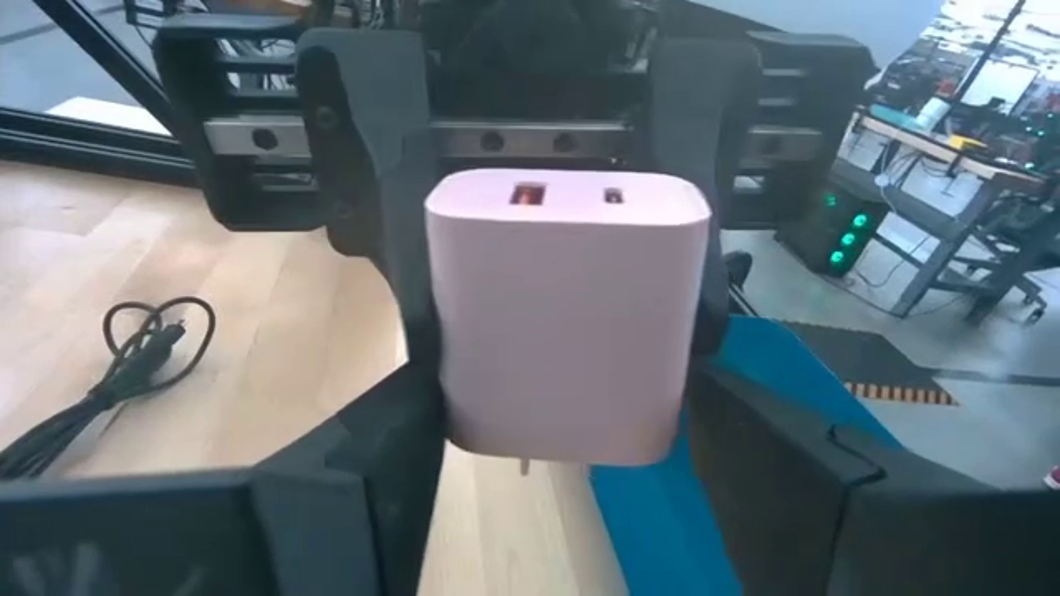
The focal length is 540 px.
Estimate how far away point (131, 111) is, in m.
0.586
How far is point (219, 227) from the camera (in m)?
0.462
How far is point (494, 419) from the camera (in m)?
0.090
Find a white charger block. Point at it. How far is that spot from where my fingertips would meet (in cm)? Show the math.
Where the fingertips would meet: at (582, 385), depth ≈ 10.9 cm
White charger block: at (568, 249), depth ≈ 7.6 cm
Ahead = object depth - fingertip depth = 7.6 - 10.9 = -3.3 cm
Right of the fingertips ≈ -0.5 cm
Down from the fingertips ≈ -2.5 cm
Straight-line distance = √(ahead² + right² + down²) = √((-3.3)² + (-0.5)² + (-2.5)²) = 4.2 cm
